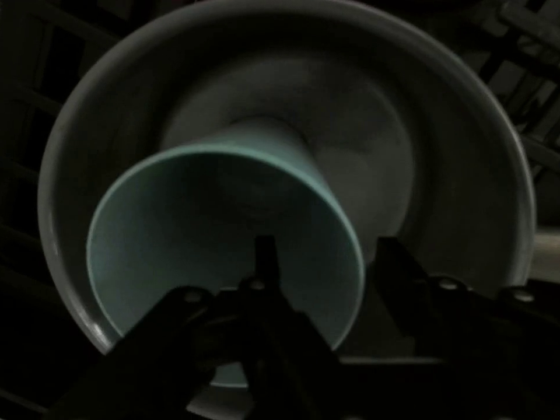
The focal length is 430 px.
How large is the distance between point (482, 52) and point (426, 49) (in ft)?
0.419

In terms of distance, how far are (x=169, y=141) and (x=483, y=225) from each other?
174 mm

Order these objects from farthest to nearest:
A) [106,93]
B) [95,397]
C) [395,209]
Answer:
[395,209]
[106,93]
[95,397]

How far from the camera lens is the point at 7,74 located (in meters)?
0.241

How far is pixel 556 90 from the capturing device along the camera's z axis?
0.789 ft

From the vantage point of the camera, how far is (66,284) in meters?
0.186

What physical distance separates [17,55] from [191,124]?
107 millimetres

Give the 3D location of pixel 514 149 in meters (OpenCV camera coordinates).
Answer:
(0.077, -0.020, 0.148)

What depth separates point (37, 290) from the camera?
0.306 metres

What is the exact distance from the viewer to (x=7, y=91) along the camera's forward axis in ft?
0.806

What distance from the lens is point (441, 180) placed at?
237mm

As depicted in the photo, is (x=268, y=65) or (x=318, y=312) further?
(x=268, y=65)

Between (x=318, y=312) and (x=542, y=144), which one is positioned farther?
(x=542, y=144)

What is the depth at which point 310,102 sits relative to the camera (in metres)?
0.243

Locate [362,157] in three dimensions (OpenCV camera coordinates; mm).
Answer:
(47, -31, 253)

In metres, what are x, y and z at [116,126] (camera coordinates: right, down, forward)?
(-0.082, -0.042, 0.211)

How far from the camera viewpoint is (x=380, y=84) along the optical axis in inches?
9.28

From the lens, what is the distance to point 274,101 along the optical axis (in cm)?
24.4

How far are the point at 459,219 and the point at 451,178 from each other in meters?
0.022

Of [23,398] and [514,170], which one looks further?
[23,398]

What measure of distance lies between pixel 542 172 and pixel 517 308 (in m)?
0.174

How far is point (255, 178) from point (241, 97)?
0.048m

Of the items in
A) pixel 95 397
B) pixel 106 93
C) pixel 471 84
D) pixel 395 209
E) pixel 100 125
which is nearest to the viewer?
pixel 95 397
